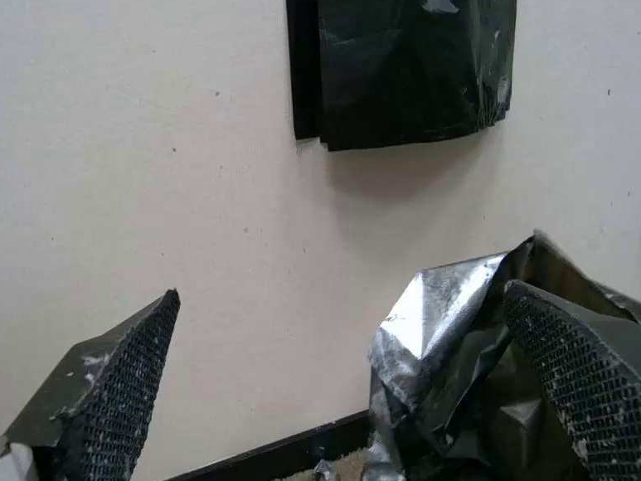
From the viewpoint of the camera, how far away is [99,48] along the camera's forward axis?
45.0cm

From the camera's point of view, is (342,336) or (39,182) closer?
(39,182)

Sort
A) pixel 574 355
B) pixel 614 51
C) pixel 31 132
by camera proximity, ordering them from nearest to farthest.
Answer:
pixel 574 355 < pixel 31 132 < pixel 614 51

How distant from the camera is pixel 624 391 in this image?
0.269 ft

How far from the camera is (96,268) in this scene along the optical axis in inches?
19.96

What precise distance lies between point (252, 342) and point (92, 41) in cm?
35.1

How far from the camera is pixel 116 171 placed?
1.594ft

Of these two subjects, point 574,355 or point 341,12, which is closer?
point 574,355

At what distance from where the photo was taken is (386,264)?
619 mm

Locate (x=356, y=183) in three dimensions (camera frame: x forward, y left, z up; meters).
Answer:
(0.573, -0.052, 0.060)

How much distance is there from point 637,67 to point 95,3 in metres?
0.737

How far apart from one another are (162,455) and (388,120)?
491 mm

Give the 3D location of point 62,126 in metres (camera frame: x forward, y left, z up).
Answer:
(0.458, 0.296, 0.098)

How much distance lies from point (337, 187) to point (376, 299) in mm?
155

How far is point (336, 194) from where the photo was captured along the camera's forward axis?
569 millimetres

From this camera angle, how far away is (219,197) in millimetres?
527

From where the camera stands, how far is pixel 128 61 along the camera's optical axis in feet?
1.512
